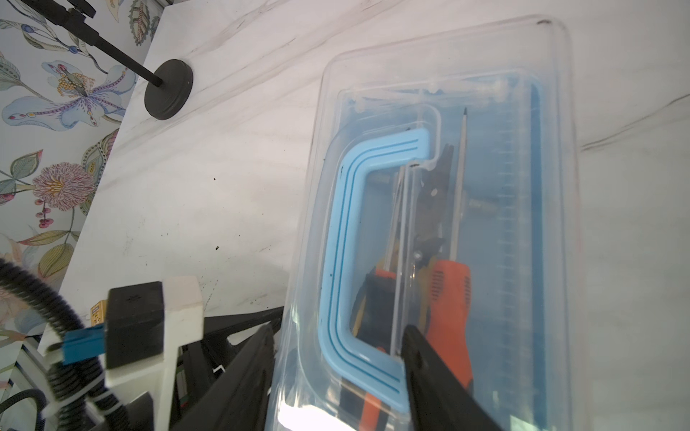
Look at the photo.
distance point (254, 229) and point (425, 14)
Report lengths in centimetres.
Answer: It's about 33.0 centimetres.
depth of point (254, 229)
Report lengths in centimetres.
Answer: Its depth is about 31.8 centimetres.
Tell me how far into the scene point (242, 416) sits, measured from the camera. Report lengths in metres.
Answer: Somewhere near 0.070 metres.
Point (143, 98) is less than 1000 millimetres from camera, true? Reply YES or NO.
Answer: YES
